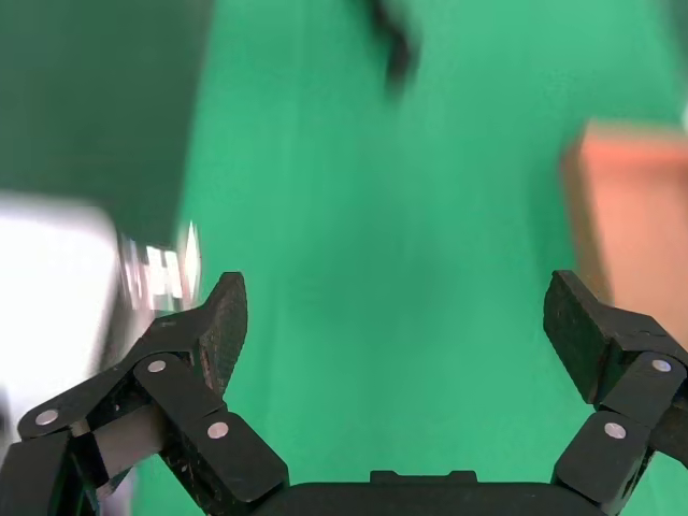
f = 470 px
Between point (143, 157) and point (299, 461), the one closer to the camera is point (299, 461).
Along the camera's viewing axis, point (152, 233) is 17 inches out.
Point (129, 139) lies at roughly 18 inches from the camera.
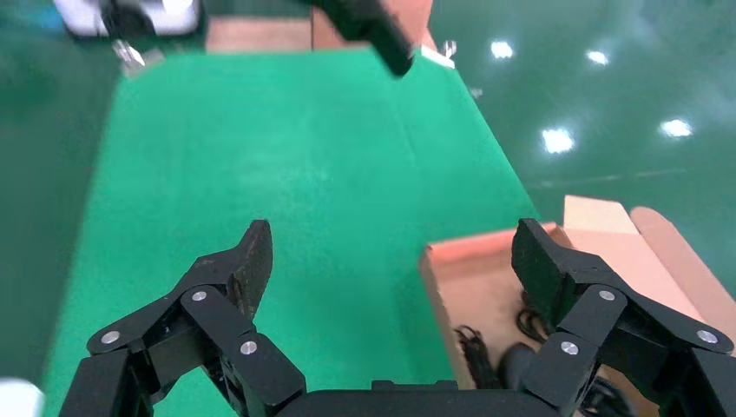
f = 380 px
Along the camera's viewing axis, point (450, 287) is 18 inches out.
Point (337, 274) lies at roughly 18 inches from the camera.
